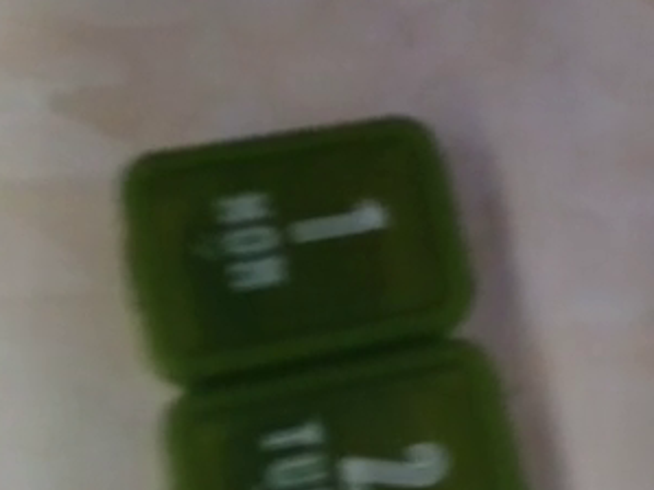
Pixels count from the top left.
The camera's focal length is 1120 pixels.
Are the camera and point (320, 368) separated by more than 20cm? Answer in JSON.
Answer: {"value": false}
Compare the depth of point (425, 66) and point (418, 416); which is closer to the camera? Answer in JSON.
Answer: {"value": "point (418, 416)"}
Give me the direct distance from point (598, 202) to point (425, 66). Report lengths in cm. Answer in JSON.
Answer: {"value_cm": 3.5}
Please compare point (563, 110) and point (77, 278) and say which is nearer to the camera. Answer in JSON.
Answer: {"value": "point (77, 278)"}
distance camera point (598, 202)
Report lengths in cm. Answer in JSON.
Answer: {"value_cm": 17.1}
